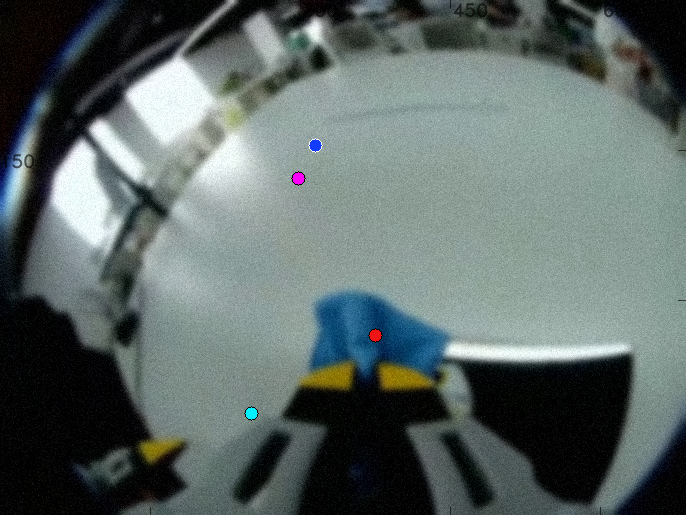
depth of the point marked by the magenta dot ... 0.27m
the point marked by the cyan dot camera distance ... 0.14m
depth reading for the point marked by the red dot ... 0.12m
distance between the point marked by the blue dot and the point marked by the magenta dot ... 0.08m
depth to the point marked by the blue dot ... 0.30m
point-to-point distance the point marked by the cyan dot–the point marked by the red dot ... 0.13m
